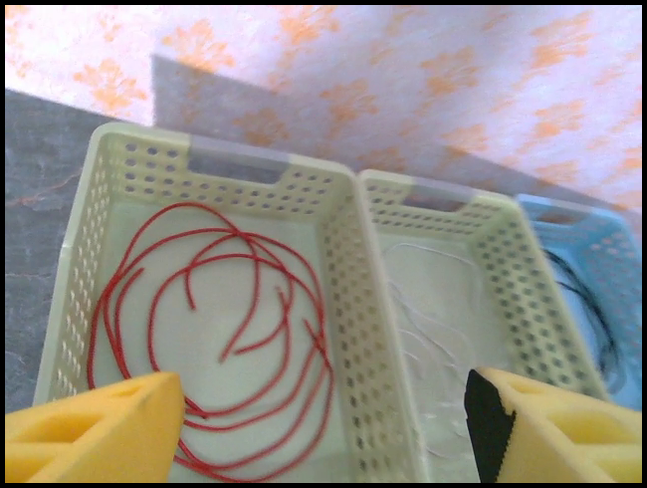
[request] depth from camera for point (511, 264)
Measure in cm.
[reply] 42.9 centimetres
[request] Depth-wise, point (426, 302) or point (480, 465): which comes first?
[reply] point (480, 465)
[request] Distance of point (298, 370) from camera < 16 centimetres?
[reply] no
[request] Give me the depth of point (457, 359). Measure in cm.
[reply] 39.0 centimetres
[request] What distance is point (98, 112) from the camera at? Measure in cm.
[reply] 37.8 centimetres
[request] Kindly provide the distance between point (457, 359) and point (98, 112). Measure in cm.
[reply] 42.8 centimetres
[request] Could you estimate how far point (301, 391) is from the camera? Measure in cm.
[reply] 31.5 centimetres
